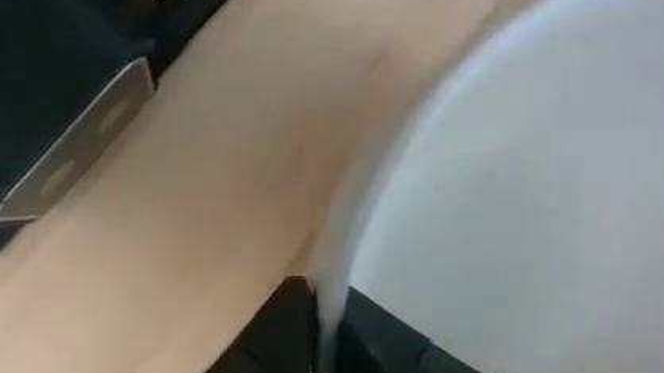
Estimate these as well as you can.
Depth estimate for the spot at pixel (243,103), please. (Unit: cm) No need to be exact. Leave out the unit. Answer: 15
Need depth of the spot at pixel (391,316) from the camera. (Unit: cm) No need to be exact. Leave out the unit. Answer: 9
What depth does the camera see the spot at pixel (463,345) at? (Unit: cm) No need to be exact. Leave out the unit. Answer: 13
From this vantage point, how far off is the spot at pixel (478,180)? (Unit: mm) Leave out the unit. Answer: 125
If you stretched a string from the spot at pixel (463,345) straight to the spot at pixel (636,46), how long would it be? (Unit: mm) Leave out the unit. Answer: 79
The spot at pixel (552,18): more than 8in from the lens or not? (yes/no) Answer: No.
